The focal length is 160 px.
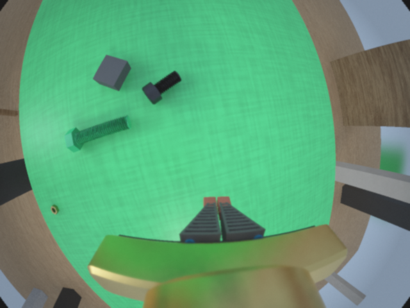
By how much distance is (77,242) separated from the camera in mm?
160

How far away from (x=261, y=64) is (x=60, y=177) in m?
0.34

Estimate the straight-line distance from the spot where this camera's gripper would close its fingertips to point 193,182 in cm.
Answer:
7.8

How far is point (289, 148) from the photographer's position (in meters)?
0.22

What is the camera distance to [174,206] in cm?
19.1

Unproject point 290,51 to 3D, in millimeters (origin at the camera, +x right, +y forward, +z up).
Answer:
(154, 207, 185)

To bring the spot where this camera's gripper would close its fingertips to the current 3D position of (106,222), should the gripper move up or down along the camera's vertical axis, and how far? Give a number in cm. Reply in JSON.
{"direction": "down", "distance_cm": 5.8}

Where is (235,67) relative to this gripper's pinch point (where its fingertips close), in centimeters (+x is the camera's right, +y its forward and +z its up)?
(3.4, 7.0, 15.5)

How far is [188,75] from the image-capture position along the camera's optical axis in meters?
0.18

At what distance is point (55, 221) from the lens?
148mm

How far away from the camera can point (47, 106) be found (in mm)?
132

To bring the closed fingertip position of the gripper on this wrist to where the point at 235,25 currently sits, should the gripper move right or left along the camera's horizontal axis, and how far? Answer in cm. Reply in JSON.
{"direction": "right", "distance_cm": 3.9}

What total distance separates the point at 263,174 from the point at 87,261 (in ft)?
1.09

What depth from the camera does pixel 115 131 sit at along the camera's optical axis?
15.1 centimetres

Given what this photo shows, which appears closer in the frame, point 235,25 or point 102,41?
point 102,41

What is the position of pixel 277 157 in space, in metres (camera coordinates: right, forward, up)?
(0.109, 0.218, -0.005)

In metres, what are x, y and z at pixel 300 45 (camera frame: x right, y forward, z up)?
(0.189, 0.212, 0.214)

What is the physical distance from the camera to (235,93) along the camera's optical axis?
0.19 metres

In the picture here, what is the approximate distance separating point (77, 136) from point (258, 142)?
23.3 centimetres

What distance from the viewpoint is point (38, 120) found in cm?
12.9

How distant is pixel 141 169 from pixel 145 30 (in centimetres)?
18.9

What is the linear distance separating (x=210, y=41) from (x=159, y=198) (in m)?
0.22

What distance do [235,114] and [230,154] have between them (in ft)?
0.17
